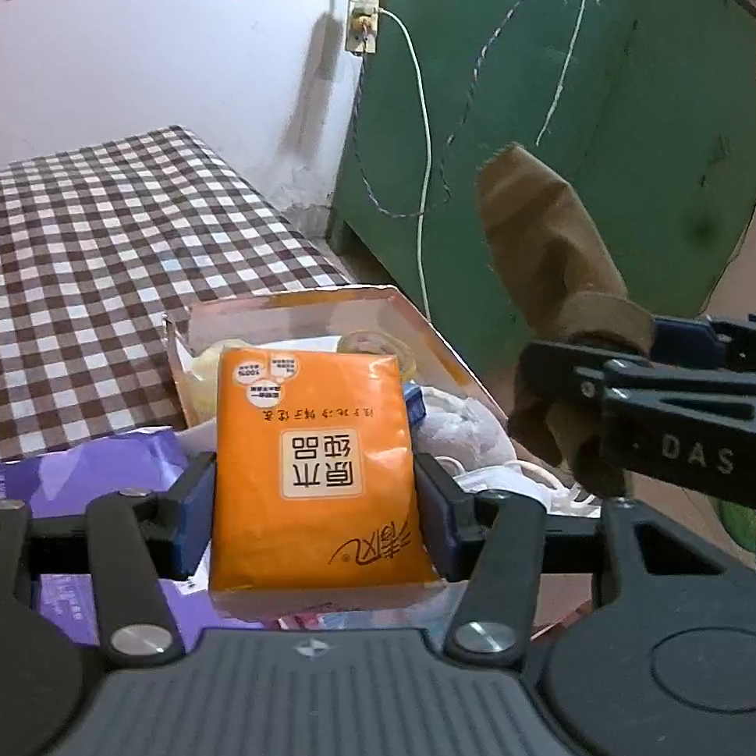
Measured across, the orange tissue pack comes to 1.8 inches.
Between the purple packet near (x=55, y=481) and the orange tissue pack near (x=316, y=506), the distance is 4.7 inches.
